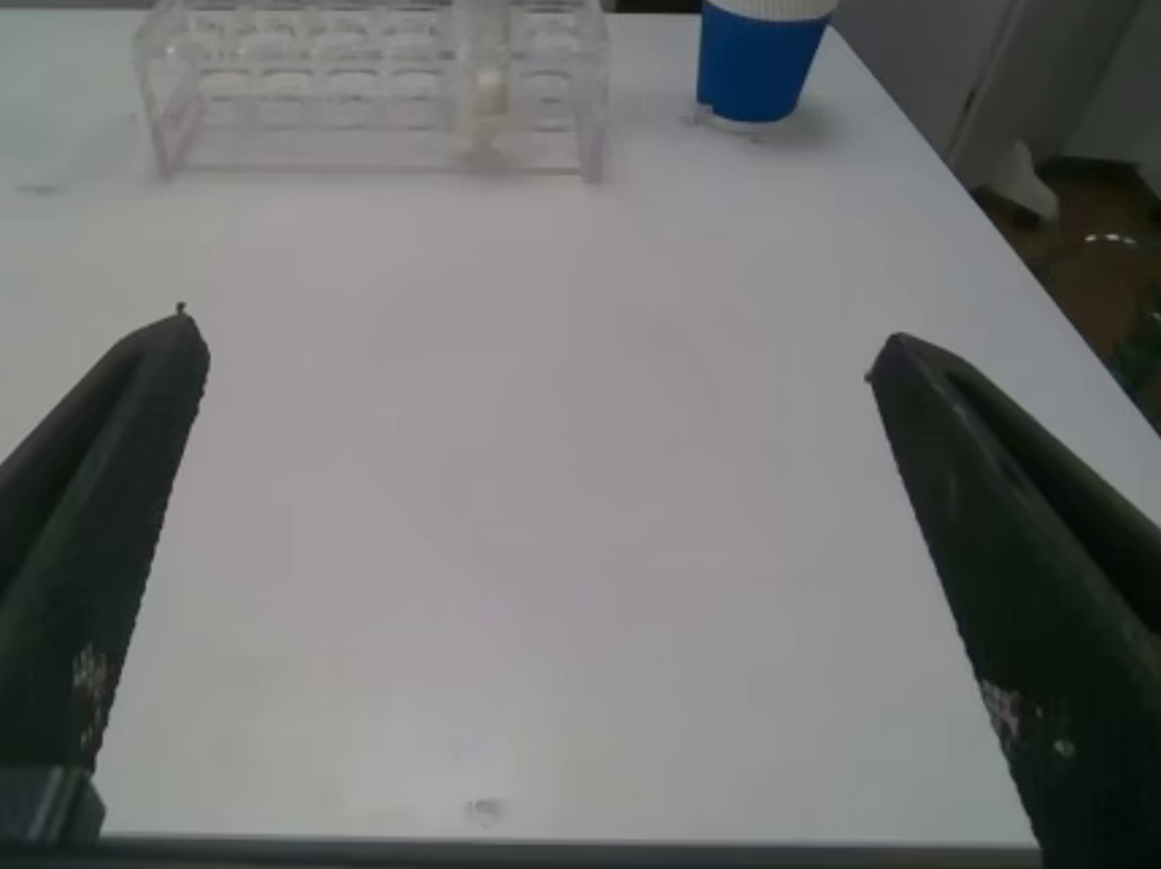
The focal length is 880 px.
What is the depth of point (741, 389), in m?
0.354
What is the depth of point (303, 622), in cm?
27.8
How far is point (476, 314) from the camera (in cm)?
38.8
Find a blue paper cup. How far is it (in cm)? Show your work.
Location: (762, 14)
Opposite edges: (703, 29), (822, 37)
Size in the image = √((822 - 703)² + (37 - 29)²) = 119 px
Real size ≈ 6.4 cm
Depth = focal length · real size / size in the image = 880 · 6.4 / 119 = 47.3 cm
